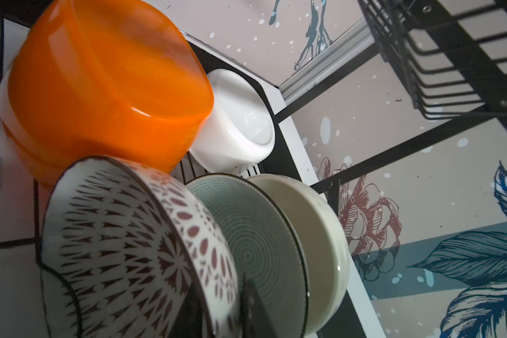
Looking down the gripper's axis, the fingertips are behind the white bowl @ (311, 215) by 6.5cm.
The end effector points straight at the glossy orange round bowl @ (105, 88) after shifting 5.0cm to the left and 6.7cm up.
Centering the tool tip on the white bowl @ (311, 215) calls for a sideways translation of 6.4cm to the right.
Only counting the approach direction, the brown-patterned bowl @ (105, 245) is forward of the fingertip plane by 3.0cm.
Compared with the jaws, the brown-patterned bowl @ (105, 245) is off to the left.
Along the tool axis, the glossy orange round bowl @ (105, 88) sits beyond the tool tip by 4.3cm.
